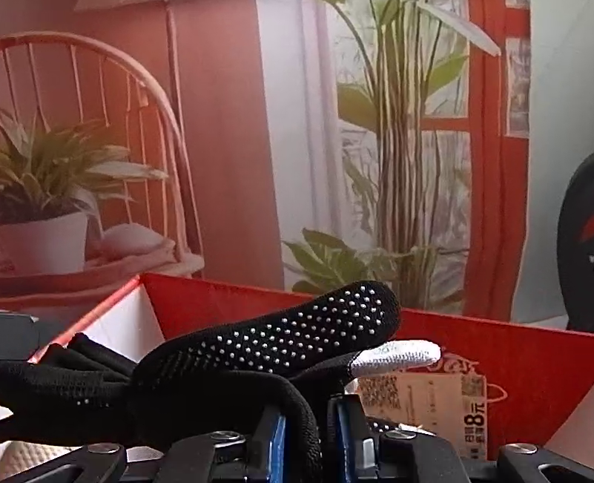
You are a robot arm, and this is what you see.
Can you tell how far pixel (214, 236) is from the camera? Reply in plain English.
Depth: 772 mm.

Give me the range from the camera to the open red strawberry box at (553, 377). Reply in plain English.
Looks like 269 mm.

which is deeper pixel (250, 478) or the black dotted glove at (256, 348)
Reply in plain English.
The black dotted glove at (256, 348) is farther.

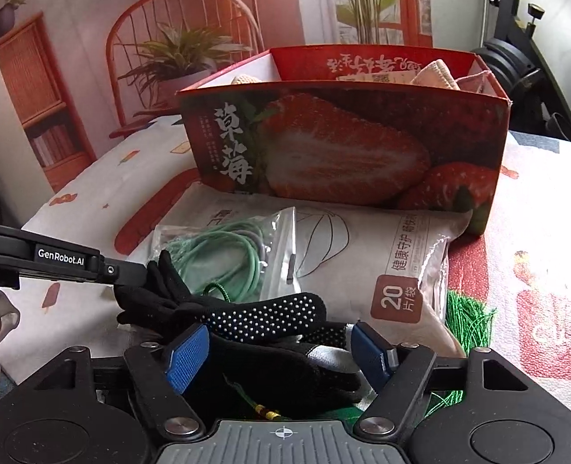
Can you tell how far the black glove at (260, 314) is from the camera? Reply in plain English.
Depth: 148 mm.

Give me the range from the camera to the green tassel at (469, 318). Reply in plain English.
Looks like 201 mm.

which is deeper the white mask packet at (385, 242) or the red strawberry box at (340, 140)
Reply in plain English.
The red strawberry box is farther.

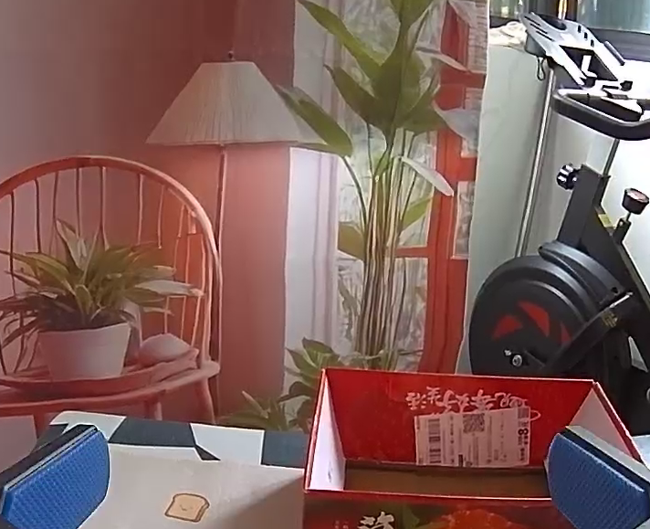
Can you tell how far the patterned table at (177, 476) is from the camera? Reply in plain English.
Depth: 738 mm.

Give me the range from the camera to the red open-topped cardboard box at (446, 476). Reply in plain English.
Looks like 744 mm.

